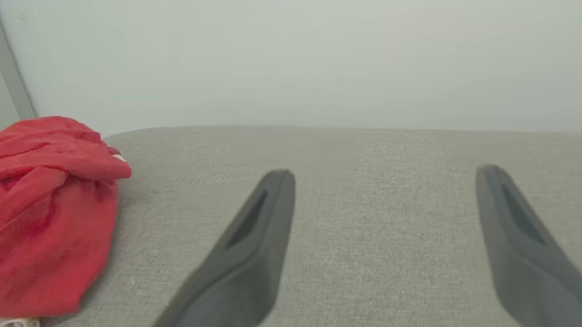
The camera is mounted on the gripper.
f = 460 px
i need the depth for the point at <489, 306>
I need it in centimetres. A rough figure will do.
Approx. 25 cm
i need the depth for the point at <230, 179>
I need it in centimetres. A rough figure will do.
Approx. 42 cm
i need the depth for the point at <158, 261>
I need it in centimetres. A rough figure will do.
Approx. 34 cm
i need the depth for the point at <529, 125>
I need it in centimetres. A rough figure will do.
Approx. 62 cm
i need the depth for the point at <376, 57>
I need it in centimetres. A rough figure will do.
Approx. 64 cm
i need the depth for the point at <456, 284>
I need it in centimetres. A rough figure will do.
Approx. 27 cm
